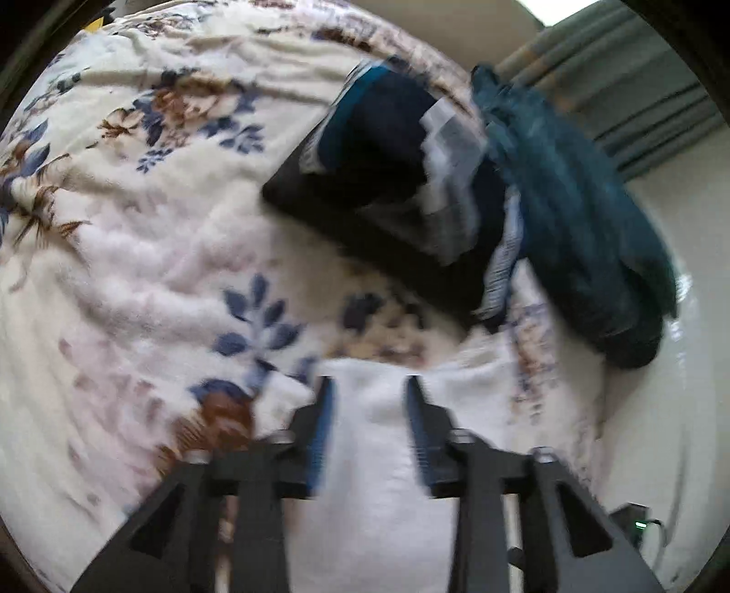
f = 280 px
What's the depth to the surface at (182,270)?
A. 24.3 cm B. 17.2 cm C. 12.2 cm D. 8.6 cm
B
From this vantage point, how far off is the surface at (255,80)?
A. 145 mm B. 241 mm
B
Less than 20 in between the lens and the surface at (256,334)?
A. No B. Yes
B
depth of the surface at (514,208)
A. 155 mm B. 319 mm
B
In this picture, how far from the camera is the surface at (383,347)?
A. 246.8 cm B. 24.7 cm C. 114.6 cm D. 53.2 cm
B
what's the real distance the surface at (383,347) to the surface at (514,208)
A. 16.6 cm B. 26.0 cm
B
